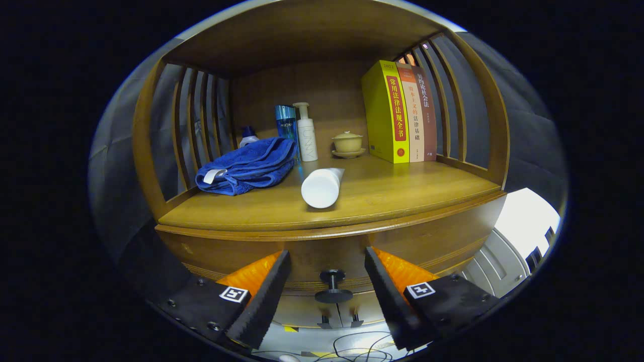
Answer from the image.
[request] Check which of the white pump bottle at <307, 132> and the folded blue towel at <249, 166> is farther from the camera. Answer in a sentence.
[reply] That would be the white pump bottle.
[request] Depth of the blue bottle at <285, 124> from the viewer? Use millimetres. Tell me briefly.
[reply] Around 393 mm.
[request] Quick one: depth of the point at <342, 89>? Use millimetres. Answer in a sentence.
[reply] It's about 419 mm away.
[request] Tell me by how much the saucer at <348, 154> is farther from the camera than the white tube at <322, 187>. Use millimetres. Tell me briefly.
[reply] Around 248 mm, I think.
[request] Need depth of the point at <359, 181> from the camera. Use millimetres. Tell me briefly.
[reply] About 250 mm.
